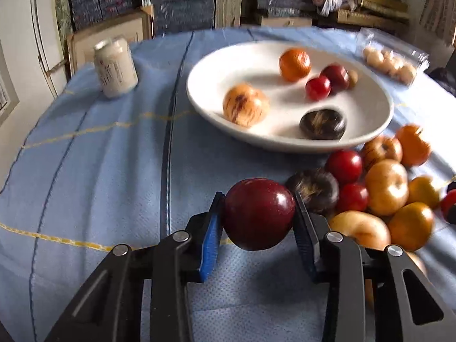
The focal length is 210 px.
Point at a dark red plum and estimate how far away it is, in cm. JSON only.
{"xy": [259, 214], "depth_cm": 9.4}
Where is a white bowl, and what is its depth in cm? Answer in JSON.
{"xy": [204, 90], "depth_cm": 23.4}
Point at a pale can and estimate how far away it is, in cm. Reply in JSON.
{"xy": [115, 67], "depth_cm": 23.6}
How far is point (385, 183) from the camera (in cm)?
13.7
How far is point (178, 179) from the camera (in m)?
0.170
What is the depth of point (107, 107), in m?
0.250
